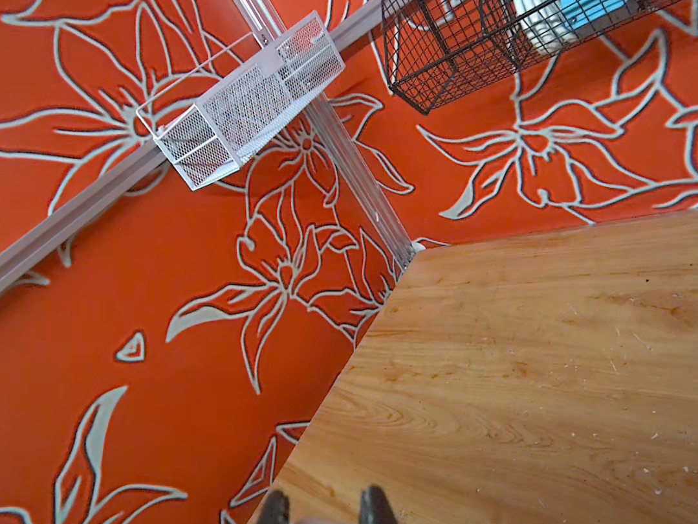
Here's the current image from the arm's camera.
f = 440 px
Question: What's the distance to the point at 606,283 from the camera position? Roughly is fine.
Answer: Roughly 22 in from the viewpoint.

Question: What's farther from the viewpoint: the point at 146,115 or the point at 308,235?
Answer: That would be the point at 308,235.

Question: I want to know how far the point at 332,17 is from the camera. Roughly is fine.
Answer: The point at 332,17 sits about 27 in away.

